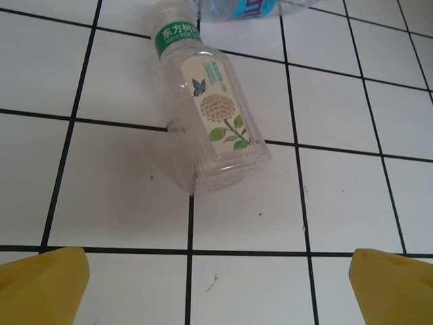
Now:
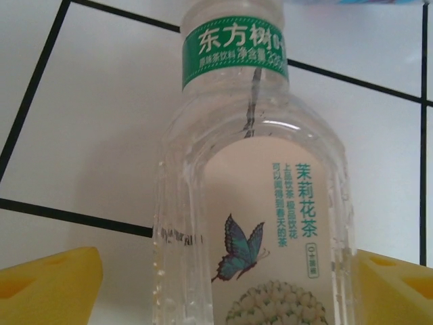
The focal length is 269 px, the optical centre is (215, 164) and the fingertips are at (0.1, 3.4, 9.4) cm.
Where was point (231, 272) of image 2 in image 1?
[198, 93]
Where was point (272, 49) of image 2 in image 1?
[193, 32]
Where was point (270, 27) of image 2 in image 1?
[189, 24]
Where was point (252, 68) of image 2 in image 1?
[187, 39]
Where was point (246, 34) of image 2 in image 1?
[181, 27]
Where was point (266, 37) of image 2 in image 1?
[189, 28]
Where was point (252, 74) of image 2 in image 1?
[187, 41]
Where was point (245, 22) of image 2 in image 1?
[179, 23]
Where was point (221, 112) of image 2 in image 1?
[179, 52]
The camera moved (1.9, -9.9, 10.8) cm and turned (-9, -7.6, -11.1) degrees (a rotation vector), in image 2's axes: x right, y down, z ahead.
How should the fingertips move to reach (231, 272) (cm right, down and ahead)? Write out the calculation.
Match in image 1: (198, 93)
Lens distortion: small
With the camera's turn undone = (198, 93) rotated by (9, 7.6, 11.1) degrees = (253, 47)
Disparity in y = 47 − 272 = -225 px
Pixels from centre = 47 − 164 = -117 px
Depth = (focal length × move down − pixels from centre × move ahead) / disparity = (269 × (-9.9) − (-117) × 10.8) / (-225) = (-2663.1 − (-1263.6)) / (-225) = -1399.5 / (-225) = 6.2 cm
Right of the camera = (x − centre x) × depth / focal length = (231 − 215) × 6.2 / 269 = 0.4 cm
Down from the camera = (y − centre y) × depth / focal length = (272 − 164) × 6.2 / 269 = 2.5 cm
Offset = (right, down, depth) − fingertips = (0.4, 2.5, 6.2) − (0.1, 3.4, 9.4) = (0.3, -0.9, -3.2) cm
Between the fingers? no
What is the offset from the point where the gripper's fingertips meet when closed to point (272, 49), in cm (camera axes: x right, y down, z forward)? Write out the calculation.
Match in image 1: (193, 32)
Lens distortion: small
With the camera's turn undone = (193, 32) rotated by (9, 7.6, 11.1) degrees = (261, -24)
Disparity in y = -24 − 49 = -73 px
Pixels from centre = -24 − 164 = -188 px
Depth = (focal length × move down − pixels from centre × move ahead) / disparity = (269 × (-9.9) − (-188) × 10.8) / (-73) = (-2663.1 − (-2030.4)) / (-73) = -632.7 / (-73) = 8.7 cm
Right of the camera = (x − centre x) × depth / focal length = (272 − 215) × 8.7 / 269 = 1.8 cm
Down from the camera = (y − centre y) × depth / focal length = (49 − 164) × 8.7 / 269 = -3.7 cm
Offset = (right, down, depth) − fingertips = (1.8, -3.7, 8.7) − (0.1, 3.4, 9.4) = (1.7, -7.1, -0.7) cm
Between the fingers? no
